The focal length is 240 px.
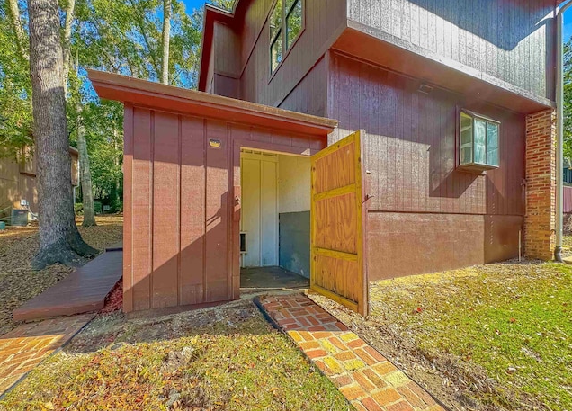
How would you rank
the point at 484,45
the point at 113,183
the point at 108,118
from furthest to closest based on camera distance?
1. the point at 113,183
2. the point at 108,118
3. the point at 484,45

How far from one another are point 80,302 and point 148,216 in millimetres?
1274

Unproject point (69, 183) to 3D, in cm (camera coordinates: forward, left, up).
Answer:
(504, 450, 47)

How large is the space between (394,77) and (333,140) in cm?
174

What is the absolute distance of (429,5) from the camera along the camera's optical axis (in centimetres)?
407

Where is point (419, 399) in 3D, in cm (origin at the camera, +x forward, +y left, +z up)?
(154, -85, -124)

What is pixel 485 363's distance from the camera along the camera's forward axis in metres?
1.89

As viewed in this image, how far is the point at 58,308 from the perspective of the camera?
8.75 ft

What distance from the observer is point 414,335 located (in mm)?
2302

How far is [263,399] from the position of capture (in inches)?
60.7

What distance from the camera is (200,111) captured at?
9.73 ft

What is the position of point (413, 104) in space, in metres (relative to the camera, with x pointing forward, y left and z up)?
(4.40, -2.32, 1.83)

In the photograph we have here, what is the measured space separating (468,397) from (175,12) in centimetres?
1646

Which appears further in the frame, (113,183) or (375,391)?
(113,183)

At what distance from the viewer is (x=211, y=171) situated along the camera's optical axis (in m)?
3.10

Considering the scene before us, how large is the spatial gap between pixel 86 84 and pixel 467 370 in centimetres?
1452

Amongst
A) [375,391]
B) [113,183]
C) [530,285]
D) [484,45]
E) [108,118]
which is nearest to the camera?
[375,391]

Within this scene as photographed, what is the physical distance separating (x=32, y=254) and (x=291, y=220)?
586 cm

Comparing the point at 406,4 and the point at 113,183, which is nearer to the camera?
the point at 406,4

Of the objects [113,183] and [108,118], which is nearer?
[108,118]

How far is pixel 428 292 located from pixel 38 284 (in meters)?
5.81

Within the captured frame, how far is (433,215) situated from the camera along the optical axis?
457 centimetres

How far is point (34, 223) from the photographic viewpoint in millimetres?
10751
